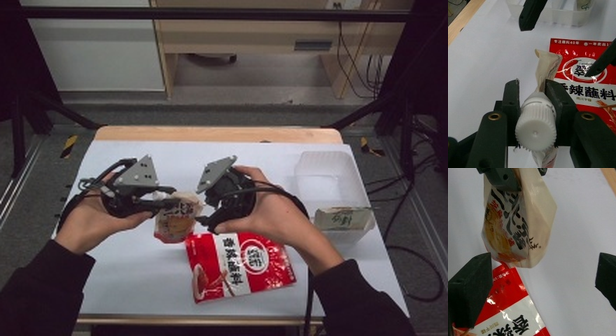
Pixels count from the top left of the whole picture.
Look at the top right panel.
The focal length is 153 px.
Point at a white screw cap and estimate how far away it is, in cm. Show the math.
Position in the image: (535, 121)
Endpoints: (517, 121), (554, 121)
Apparent size = 554 − 517 = 37 px
Physical size ≈ 1.9 cm
Distance from the camera = focal length × physical size ÷ apparent size = 153 × 1.9 ÷ 37 = 7.9 cm
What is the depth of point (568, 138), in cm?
8.0
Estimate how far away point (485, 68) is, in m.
0.375
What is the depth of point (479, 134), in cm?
6.1
